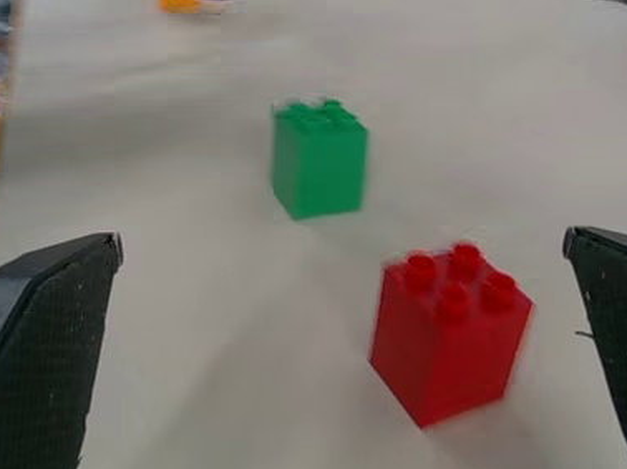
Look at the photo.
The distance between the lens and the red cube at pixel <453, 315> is 16.5 cm.
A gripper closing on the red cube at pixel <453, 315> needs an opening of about 5.0 cm.
